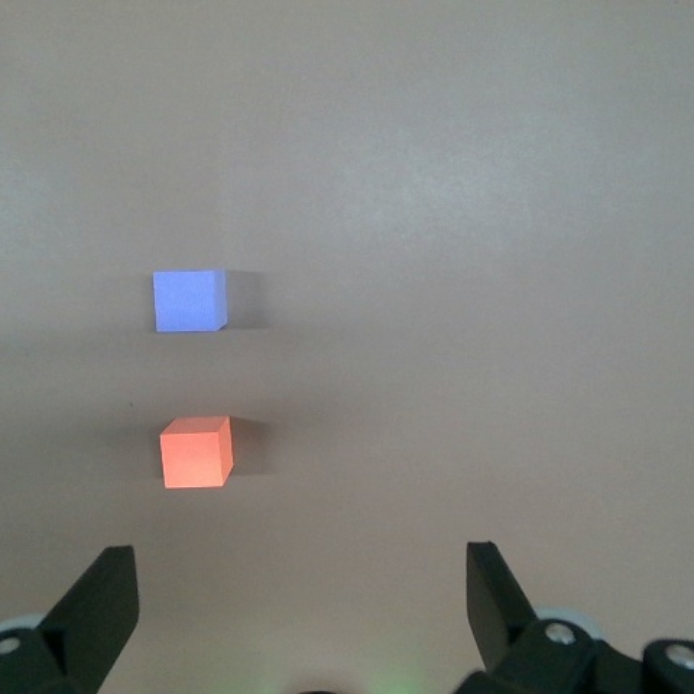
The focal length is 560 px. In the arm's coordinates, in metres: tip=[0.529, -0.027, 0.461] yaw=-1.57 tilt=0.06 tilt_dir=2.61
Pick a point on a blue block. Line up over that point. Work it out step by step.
Blue block: pixel (188, 295)
Going straight down, the gripper lands at: (337, 333)
Error right in the picture ≈ -0.146 m
Error up in the picture ≈ 0.048 m
Picture right, in the arm's axes = (cos(yaw), sin(yaw)) = (cos(-1.57), sin(-1.57)) = (0.001, -1.000)
Picture up, in the arm's axes = (-sin(yaw), cos(yaw)) = (1.000, 0.001)
Move = error right · picture right + error up · picture up = -0.146 · (0.001, -1.000) + 0.048 · (1.000, 0.001) = (0.048, 0.146) m
Target = tip + move = (0.529, -0.027) + (0.048, 0.146) = (0.577, 0.119) m
Length of the move = √(0.048² + 0.146²) = 0.154 m
Lined up before moving (within 0.02 m)? 0.154 ≥ 0.02, so no
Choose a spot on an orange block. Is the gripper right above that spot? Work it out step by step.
Orange block: pixel (195, 441)
Going straight down, the gripper lands at: (337, 333)
Error right in the picture ≈ -0.148 m
Error up in the picture ≈ -0.104 m
Picture right, in the arm's axes = (cos(yaw), sin(yaw)) = (cos(-1.57), sin(-1.57)) = (0.001, -1.000)
Picture up, in the arm's axes = (-sin(yaw), cos(yaw)) = (1.000, 0.001)
Move = error right · picture right + error up · picture up = -0.148 · (0.001, -1.000) + (-0.104) · (1.000, 0.001) = (-0.104, 0.148) m
Target = tip + move = (0.529, -0.027) + (-0.104, 0.148) = (0.425, 0.121) m
Length of the move = √((-0.104)² + 0.148²) = 0.181 m
Lined up (within 0.02 m)? 0.181 ≥ 0.02, so no
